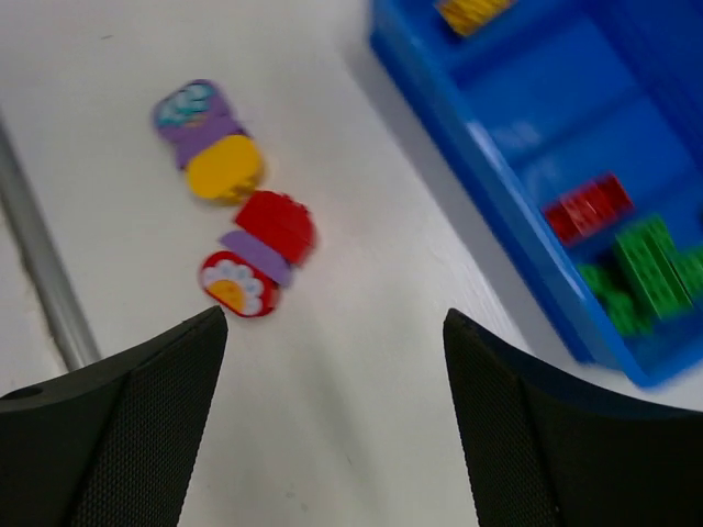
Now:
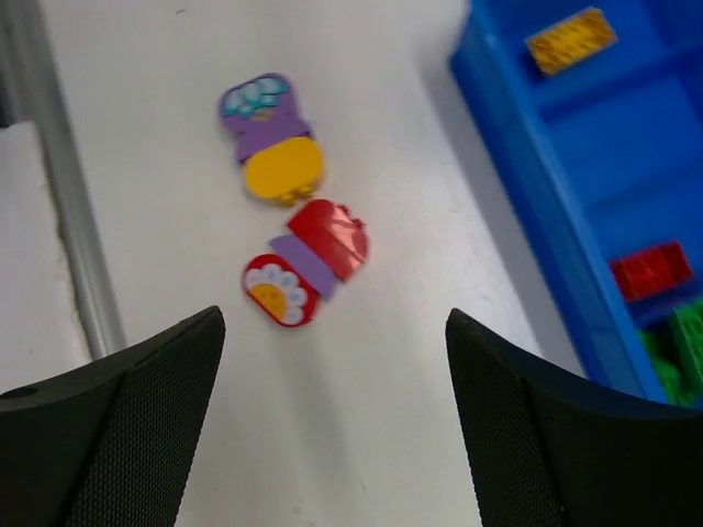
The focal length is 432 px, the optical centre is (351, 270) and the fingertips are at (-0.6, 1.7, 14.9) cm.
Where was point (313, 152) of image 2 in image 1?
[249, 147]
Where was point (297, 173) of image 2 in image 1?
[236, 170]
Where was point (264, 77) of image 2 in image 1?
[191, 84]
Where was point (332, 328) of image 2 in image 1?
[294, 313]
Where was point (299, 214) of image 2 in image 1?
[244, 209]
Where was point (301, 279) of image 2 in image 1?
[255, 270]
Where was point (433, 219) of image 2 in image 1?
[376, 193]
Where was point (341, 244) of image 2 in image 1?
[289, 231]
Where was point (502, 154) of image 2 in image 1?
[430, 119]
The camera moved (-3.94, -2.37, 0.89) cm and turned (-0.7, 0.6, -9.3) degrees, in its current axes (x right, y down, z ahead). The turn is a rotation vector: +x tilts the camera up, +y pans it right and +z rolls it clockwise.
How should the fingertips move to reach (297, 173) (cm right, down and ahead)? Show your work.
Same point in image 1: (236, 170)
Lens distortion: small
With the camera's turn undone = (236, 170) rotated by (0.7, -0.6, 9.3) degrees = (249, 146)
Shift in x = 249 - 297 = -48 px
Pixels from centre = 249 - 351 = -102 px
Depth = (focal length * move right - pixels from centre * move ahead) / shift = (432 * (-3.94) - (-102) * 0.89) / (-48) = (-1702.08 - (-90.78)) / (-48) = -1611.3 / (-48) = 33.6 cm
Right of the camera = (x - centre x) * depth / focal length = (297 - 351) * 33.6 / 432 = -4.2 cm
Down from the camera = (y - centre y) * depth / focal length = (173 - 270) * 33.6 / 432 = -7.5 cm
Offset = (right, down, depth) - fingertips = (-4.2, -7.5, 33.6) - (-0.6, 1.7, 14.9) = (-3.6, -9.2, 18.7) cm
If I closed now, would that point be between the fingertips? no
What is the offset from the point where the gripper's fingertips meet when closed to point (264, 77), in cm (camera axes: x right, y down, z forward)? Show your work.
Same point in image 1: (191, 84)
Lens distortion: small
With the camera's turn undone = (191, 84) rotated by (0.7, -0.6, 9.3) degrees = (218, 53)
Shift in x = 218 - 264 = -46 px
Pixels from centre = 218 - 351 = -133 px
Depth = (focal length * move right - pixels from centre * move ahead) / shift = (432 * (-3.94) - (-133) * 0.89) / (-46) = (-1702.08 - (-118.37)) / (-46) = -1583.71 / (-46) = 34.4 cm
Right of the camera = (x - centre x) * depth / focal length = (264 - 351) * 34.4 / 432 = -6.9 cm
Down from the camera = (y - centre y) * depth / focal length = (77 - 270) * 34.4 / 432 = -15.4 cm
Offset = (right, down, depth) - fingertips = (-6.9, -15.4, 34.4) - (-0.6, 1.7, 14.9) = (-6.3, -17.1, 19.5) cm
If I closed now, would that point be between the fingertips? no
